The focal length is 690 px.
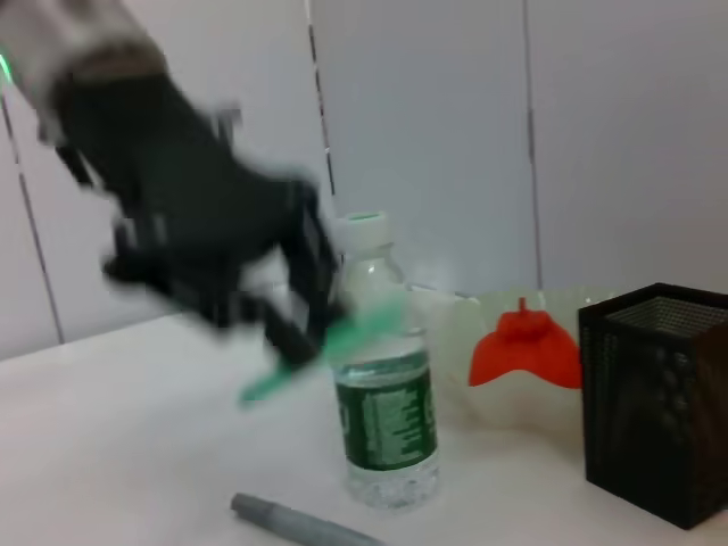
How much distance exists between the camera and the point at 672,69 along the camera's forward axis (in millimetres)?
549

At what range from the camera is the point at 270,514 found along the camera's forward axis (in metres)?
0.42

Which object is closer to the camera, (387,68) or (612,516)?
(612,516)

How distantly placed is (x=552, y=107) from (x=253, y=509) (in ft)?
1.49

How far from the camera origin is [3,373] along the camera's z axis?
788 mm

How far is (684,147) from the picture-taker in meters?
0.56

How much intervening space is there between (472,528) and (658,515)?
0.10 metres

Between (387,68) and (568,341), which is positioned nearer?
(568,341)

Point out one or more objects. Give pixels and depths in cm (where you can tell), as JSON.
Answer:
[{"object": "red-orange orange", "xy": [523, 341], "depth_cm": 51.9}, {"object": "bottle", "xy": [386, 410], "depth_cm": 41.1}, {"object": "knife", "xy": [329, 346]}]

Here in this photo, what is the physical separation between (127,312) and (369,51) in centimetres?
46.4

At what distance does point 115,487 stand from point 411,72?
1.832 ft

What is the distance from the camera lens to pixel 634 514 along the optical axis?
0.39m

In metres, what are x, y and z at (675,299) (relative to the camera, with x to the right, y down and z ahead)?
(0.185, 0.015, 0.425)

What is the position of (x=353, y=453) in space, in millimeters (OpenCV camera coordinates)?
(-12, 112, 432)

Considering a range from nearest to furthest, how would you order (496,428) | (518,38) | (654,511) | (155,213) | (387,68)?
(155,213)
(654,511)
(496,428)
(518,38)
(387,68)

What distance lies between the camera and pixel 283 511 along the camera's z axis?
416 millimetres

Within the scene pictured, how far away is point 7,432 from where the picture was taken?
62.4cm

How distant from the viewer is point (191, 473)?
1.667 ft
